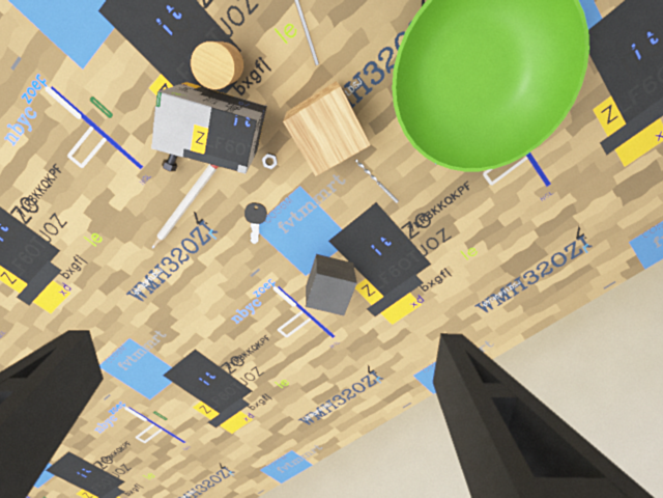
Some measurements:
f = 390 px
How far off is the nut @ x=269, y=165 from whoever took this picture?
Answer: 0.384 m
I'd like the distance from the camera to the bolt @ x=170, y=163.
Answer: 0.373 m
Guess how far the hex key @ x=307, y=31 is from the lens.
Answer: 0.335 m
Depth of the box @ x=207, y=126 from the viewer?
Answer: 0.293 m
